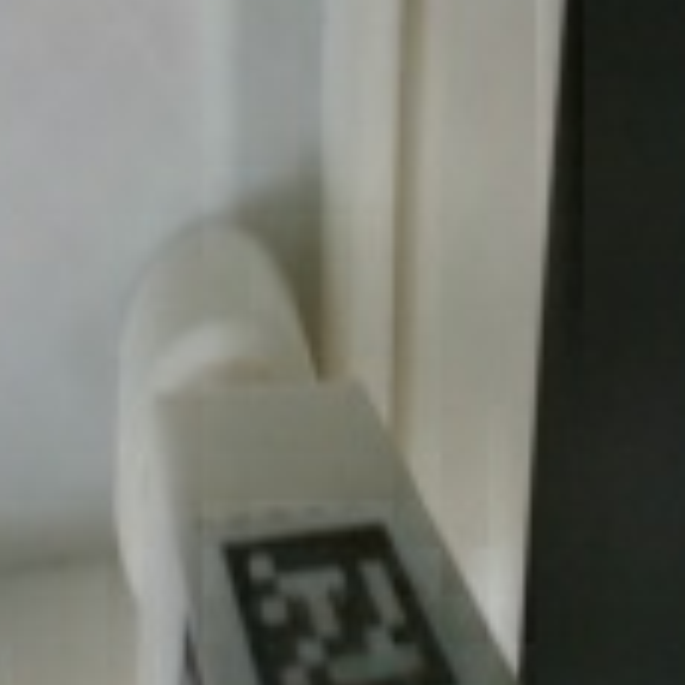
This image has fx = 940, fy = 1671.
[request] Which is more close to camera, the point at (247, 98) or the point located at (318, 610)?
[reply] The point located at (318, 610) is in front.
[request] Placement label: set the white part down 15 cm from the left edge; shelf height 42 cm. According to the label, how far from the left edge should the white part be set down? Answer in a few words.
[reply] 15 cm
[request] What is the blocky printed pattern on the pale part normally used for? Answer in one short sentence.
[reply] It helps a camera identify and track the part it is attached to.
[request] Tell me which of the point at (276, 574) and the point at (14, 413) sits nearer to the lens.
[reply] The nearer one is the point at (276, 574).
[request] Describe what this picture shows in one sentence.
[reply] A blurry close-up shows a white part with a black-and-white square marker, next to a rounded white piece and pale upright panels, with a dark area on the right.
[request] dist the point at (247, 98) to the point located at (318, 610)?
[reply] It's about 2.7 in.
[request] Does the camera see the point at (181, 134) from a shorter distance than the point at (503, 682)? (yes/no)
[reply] no
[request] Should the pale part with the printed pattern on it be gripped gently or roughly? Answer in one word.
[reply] Gently
